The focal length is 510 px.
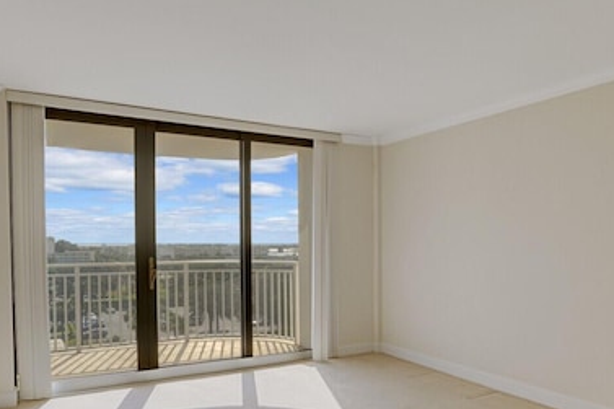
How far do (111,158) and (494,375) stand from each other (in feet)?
13.1

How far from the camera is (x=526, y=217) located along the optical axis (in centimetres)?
393

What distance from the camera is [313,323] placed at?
17.6 ft

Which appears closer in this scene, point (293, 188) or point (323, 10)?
point (323, 10)

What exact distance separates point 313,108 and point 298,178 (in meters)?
1.31

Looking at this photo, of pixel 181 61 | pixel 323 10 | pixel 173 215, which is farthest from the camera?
pixel 173 215

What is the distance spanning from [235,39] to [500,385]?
3.33 meters

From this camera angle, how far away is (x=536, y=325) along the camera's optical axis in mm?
3783

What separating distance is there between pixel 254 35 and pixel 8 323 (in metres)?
2.97

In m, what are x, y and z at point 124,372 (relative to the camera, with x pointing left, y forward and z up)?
(1.60, 4.67, -1.50)

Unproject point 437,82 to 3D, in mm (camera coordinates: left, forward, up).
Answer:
(-962, 3745, 885)

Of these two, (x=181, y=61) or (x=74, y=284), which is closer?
(x=181, y=61)

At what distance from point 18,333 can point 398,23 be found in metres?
3.66

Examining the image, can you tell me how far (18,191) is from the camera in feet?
14.2

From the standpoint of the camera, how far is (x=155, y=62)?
3526 millimetres

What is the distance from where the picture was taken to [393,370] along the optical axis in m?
4.80

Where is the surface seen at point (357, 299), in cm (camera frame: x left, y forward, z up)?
(-57, 561, -106)

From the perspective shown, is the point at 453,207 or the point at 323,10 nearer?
the point at 323,10

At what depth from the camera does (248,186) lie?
5249mm

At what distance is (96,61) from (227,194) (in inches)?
82.6

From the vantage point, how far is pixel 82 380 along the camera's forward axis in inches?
177

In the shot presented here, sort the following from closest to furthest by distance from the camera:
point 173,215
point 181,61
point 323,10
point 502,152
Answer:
point 323,10 < point 181,61 < point 502,152 < point 173,215

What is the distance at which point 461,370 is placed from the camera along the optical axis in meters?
4.49
